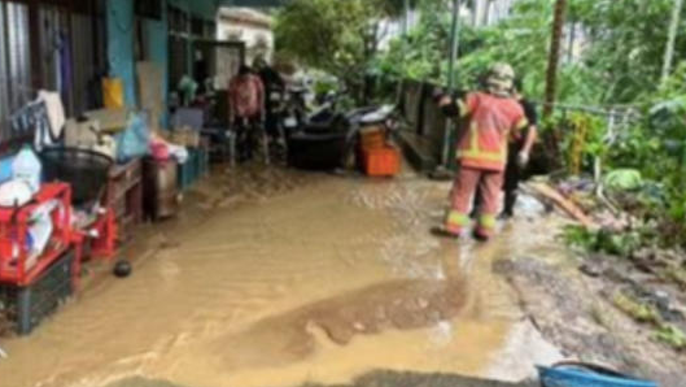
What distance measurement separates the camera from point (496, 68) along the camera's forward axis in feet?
21.0

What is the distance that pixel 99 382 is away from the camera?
3.35m

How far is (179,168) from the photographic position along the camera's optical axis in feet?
25.9

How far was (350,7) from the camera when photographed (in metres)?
20.8

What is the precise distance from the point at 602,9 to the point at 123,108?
1057cm

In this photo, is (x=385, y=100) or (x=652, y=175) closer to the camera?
(x=652, y=175)

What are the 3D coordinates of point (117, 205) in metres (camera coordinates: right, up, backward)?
(-2.07, -0.11, -5.66)

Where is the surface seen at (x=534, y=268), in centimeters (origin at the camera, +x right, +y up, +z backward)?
(159, -63, -570)

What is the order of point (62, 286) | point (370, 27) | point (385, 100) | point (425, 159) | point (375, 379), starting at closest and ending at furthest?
point (375, 379) < point (62, 286) < point (425, 159) < point (385, 100) < point (370, 27)

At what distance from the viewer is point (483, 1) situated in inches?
1346

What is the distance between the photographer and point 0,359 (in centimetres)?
349

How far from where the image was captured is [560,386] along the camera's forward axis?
3.09 meters

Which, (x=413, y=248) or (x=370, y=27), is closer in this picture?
(x=413, y=248)

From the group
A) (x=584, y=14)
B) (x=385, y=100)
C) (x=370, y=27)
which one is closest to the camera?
(x=584, y=14)

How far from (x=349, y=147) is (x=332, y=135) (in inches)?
18.0

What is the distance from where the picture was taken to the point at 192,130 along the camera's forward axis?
8.30 meters

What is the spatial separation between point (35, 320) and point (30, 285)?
27 centimetres

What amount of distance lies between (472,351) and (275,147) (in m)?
8.13

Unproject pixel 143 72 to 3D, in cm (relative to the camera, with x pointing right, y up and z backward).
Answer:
(-252, 153, -783)

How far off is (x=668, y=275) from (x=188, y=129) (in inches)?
217

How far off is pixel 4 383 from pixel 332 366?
1809 mm

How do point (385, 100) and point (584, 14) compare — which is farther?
point (385, 100)

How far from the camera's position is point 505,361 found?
3.95 meters
